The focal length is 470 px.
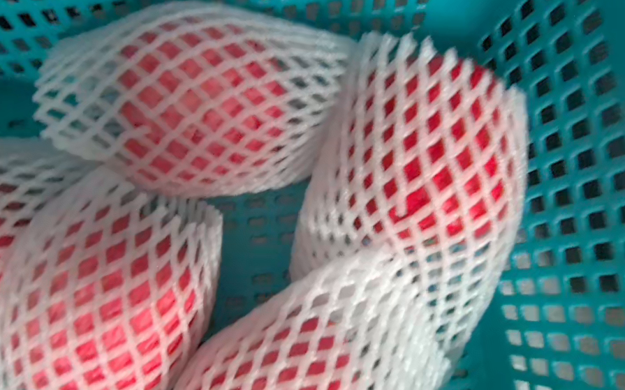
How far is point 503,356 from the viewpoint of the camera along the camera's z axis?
0.215m

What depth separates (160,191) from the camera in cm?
18.5

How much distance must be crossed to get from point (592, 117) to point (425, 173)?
6.1 centimetres

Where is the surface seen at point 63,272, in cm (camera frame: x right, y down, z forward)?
(-8.9, 2.6, 16.5)

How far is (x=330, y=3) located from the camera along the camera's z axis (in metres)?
0.218

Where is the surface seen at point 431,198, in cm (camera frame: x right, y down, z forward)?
(4.2, 0.2, 16.9)

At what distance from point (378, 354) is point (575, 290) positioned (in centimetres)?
8.4

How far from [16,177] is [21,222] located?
1.9cm

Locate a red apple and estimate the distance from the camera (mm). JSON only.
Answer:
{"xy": [109, 330], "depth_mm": 164}

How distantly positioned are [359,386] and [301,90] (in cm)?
10.5

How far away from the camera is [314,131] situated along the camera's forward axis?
193mm

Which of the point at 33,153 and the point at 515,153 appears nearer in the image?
the point at 515,153

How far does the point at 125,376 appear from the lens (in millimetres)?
167

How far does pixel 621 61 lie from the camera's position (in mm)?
157

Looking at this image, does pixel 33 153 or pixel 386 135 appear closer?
pixel 386 135

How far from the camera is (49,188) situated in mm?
192

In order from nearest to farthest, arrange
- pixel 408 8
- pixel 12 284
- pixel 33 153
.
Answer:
pixel 12 284 → pixel 33 153 → pixel 408 8

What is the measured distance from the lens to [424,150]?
0.549 ft
